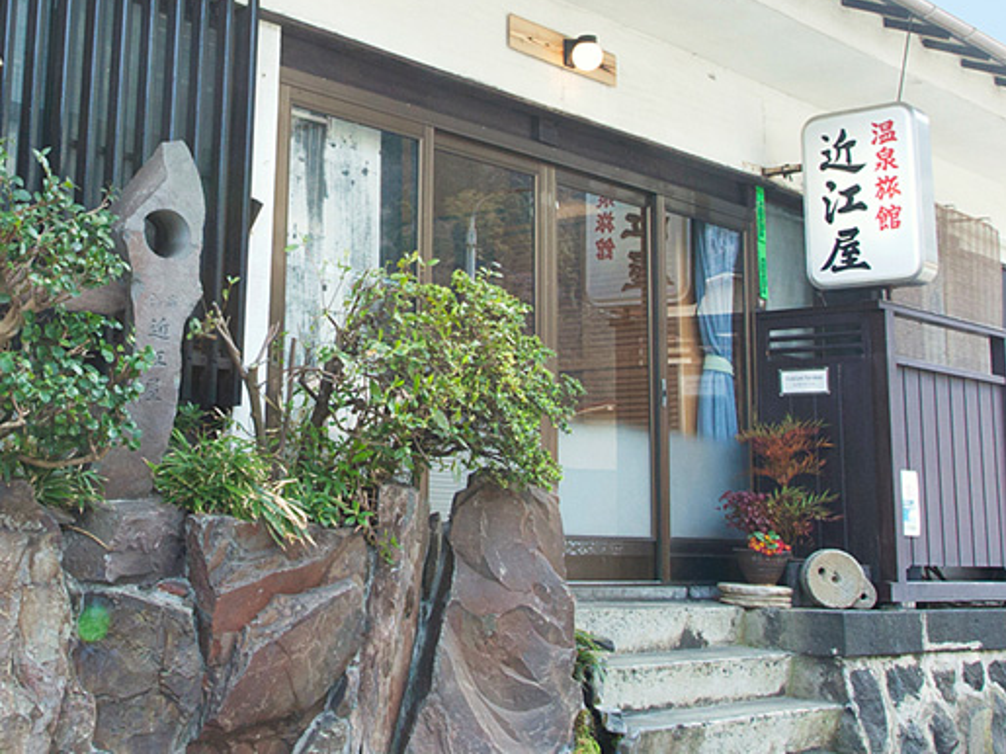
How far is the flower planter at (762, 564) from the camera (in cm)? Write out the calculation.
Edge pixels: (734, 551), (790, 559)
Real size ≈ 31.6 cm
Size in pixels = √((790 - 734)² + (559 - 551)²) = 57 px
Focal length ≈ 1210 px
Depth = focal length × real size / size in pixels = 1210 × 31.6 / 57 = 670.8 cm
